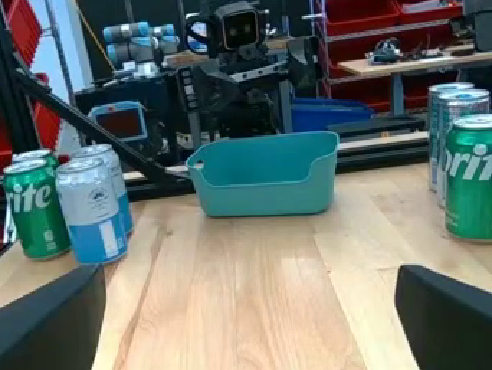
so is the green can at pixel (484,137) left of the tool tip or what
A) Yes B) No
B
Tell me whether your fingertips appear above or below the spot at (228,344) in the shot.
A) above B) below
A
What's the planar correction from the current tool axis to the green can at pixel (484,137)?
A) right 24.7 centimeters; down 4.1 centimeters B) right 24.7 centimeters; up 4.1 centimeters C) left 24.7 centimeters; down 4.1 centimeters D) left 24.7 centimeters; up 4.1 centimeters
A
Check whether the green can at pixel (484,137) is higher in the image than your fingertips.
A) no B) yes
B
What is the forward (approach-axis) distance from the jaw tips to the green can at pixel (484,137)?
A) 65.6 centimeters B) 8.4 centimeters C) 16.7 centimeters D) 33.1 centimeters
D
